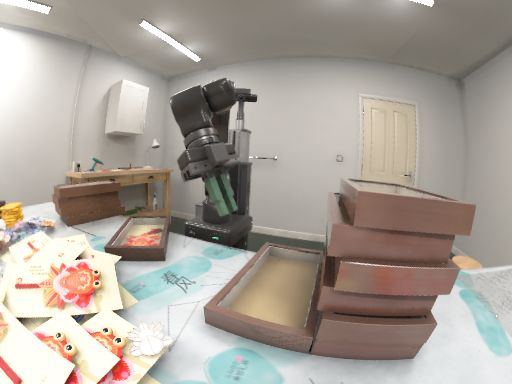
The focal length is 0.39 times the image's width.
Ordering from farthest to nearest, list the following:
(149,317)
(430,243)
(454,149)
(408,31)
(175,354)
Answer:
(454,149), (408,31), (149,317), (175,354), (430,243)

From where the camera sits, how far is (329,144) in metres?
2.41

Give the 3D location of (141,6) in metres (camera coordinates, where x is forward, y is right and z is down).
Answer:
(1.122, -1.140, -1.847)

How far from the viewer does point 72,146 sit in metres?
1.68

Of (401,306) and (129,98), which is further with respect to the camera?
(129,98)

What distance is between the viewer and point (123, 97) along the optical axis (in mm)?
2010

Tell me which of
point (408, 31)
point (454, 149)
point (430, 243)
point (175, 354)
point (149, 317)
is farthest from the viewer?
point (454, 149)

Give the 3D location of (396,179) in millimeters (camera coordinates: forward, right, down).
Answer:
(2160, 1841, -164)

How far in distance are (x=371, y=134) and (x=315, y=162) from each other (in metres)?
0.86

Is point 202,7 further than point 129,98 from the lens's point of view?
No

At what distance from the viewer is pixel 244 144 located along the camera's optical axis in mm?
1069

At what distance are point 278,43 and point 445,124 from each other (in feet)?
8.43

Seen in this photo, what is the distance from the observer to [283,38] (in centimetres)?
192.3

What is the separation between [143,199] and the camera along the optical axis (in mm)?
2999

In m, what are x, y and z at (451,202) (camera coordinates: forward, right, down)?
(0.159, 0.237, 0.013)

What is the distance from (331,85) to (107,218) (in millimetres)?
2785

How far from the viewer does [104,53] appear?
1725 mm

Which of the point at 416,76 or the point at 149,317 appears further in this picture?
the point at 416,76

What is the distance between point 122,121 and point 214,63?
1.66 m

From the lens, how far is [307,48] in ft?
6.85

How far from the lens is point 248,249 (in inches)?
89.58

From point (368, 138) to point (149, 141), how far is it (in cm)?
334.9

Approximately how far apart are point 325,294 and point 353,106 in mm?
2652
